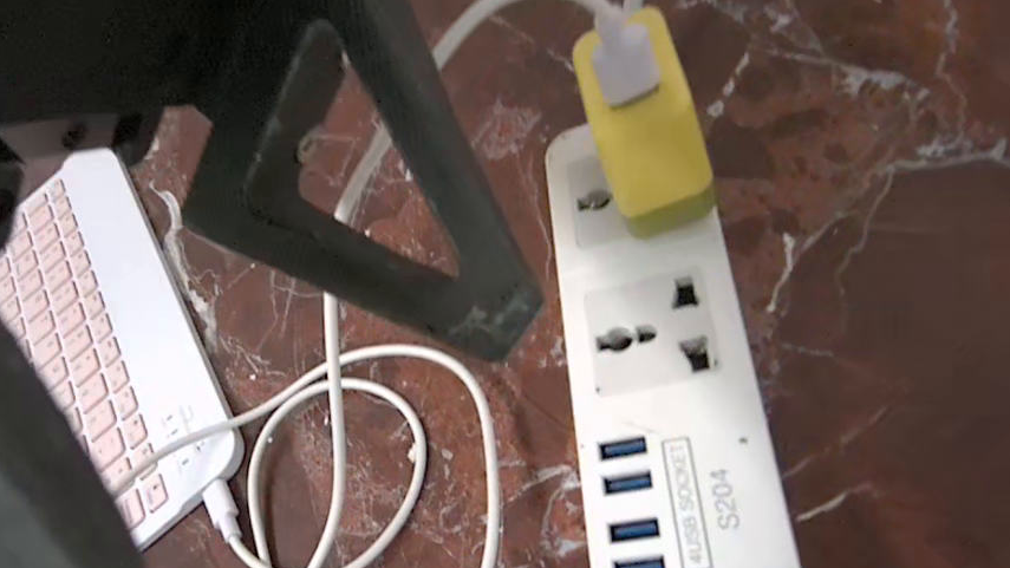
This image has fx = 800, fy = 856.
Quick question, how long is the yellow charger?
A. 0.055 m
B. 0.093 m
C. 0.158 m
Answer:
A
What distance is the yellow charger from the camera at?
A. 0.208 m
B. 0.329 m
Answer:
A
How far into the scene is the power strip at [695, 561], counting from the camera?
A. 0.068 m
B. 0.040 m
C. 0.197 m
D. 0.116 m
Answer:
C
